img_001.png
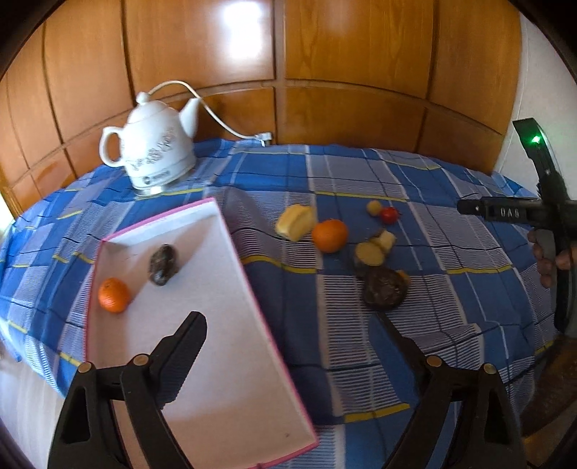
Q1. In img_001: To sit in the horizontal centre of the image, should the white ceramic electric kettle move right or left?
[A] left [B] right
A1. B

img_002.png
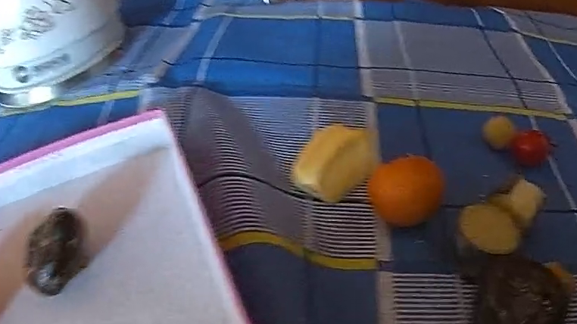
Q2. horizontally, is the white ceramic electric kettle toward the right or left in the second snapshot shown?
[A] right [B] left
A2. B

